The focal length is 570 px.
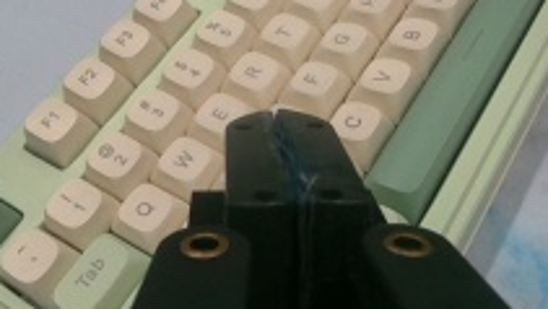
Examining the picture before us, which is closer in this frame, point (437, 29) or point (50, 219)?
point (50, 219)

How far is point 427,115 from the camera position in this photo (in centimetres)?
16.4

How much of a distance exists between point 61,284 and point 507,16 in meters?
0.15

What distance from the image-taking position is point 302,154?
9.4 centimetres

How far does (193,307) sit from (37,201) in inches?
4.86

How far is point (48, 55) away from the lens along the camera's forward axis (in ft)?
0.84

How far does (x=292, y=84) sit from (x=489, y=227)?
73 millimetres

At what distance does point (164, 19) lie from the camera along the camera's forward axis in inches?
7.70

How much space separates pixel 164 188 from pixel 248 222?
3.38 inches

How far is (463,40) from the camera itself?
17.9cm

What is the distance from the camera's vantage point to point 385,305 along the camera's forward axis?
0.07m

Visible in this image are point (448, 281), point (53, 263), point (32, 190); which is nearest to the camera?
point (448, 281)

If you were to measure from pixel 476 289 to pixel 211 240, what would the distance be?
0.04 m

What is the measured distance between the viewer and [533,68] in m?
0.18

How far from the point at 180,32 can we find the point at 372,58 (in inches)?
2.64

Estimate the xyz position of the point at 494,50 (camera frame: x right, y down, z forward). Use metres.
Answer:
(0.065, -0.030, 0.173)

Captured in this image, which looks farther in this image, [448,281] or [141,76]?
[141,76]

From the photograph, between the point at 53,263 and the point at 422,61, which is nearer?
the point at 53,263

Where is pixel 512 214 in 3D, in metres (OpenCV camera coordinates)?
(0.071, 0.018, 0.171)

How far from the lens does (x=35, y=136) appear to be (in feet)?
0.57

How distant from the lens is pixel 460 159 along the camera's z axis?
160 millimetres

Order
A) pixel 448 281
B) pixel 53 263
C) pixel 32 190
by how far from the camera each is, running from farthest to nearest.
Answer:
1. pixel 32 190
2. pixel 53 263
3. pixel 448 281

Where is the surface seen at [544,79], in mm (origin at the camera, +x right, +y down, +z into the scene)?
(82, -23, 178)
